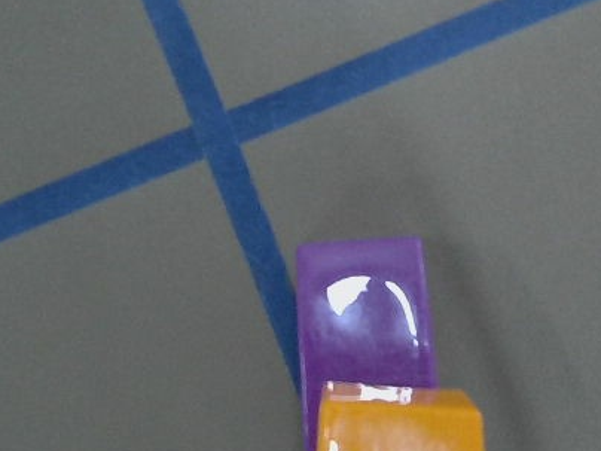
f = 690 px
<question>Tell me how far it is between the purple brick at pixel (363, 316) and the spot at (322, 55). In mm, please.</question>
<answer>74 millimeters</answer>
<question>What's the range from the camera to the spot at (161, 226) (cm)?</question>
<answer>19 centimeters</answer>
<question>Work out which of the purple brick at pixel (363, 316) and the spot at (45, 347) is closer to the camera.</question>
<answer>the purple brick at pixel (363, 316)</answer>
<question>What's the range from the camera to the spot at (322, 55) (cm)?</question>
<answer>19 centimeters</answer>
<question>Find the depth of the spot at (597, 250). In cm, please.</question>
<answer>18 centimeters</answer>
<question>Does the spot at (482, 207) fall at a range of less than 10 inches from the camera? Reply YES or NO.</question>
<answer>YES</answer>
